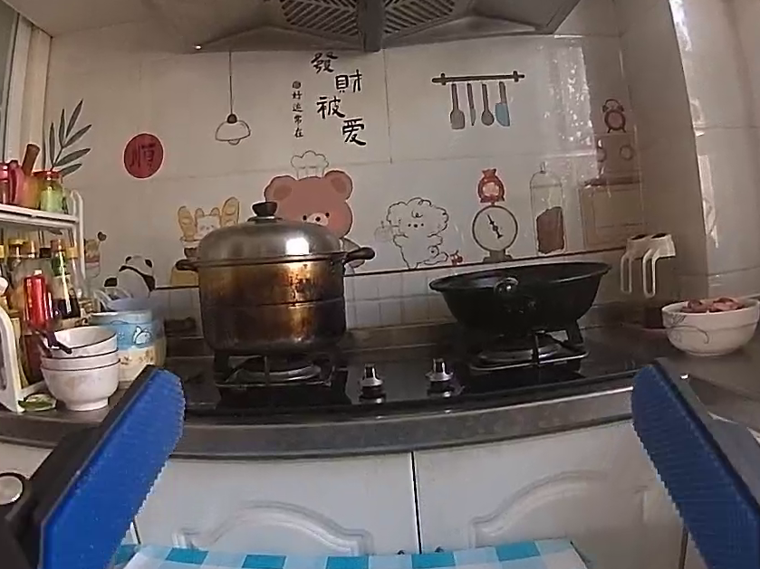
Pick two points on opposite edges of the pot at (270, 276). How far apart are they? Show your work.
Real size ≈ 27.2 cm
Edges: (197, 254), (345, 324)
Apparent size = √((345 − 197)² + (324 − 254)²) = 164 px
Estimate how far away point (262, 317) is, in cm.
83.8
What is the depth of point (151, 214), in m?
1.199
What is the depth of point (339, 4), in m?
1.045
